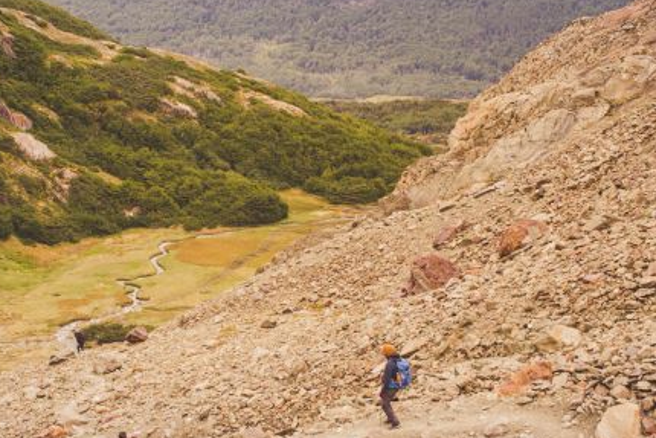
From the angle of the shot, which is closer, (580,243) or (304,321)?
(580,243)

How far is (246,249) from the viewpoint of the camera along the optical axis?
76.5 m

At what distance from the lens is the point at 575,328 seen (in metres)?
20.3

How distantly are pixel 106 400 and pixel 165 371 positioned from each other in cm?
228

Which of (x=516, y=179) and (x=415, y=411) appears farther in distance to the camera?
(x=516, y=179)

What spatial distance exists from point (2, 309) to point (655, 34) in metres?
42.3

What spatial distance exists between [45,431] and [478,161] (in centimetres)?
2312

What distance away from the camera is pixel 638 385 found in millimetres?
17194

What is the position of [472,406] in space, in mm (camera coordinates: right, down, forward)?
(2928, 3823, 19186)

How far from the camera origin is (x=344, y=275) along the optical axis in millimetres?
33966

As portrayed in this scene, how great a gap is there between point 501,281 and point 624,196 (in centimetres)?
471

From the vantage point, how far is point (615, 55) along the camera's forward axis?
4328cm

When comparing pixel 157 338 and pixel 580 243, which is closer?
pixel 580 243

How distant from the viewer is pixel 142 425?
24.5m

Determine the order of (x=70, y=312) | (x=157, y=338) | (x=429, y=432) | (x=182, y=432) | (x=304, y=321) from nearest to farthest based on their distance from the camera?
1. (x=429, y=432)
2. (x=182, y=432)
3. (x=304, y=321)
4. (x=157, y=338)
5. (x=70, y=312)

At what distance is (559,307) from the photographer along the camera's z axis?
21271 millimetres

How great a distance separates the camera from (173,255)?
75.1 metres

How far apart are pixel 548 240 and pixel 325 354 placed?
694 centimetres

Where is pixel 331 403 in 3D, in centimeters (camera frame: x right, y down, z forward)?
(8, 431, 2187)

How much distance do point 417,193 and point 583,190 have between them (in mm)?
15590

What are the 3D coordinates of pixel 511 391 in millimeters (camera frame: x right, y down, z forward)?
(3715, 3491, 19100)

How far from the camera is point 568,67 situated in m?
46.0

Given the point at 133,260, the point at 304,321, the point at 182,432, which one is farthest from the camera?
the point at 133,260
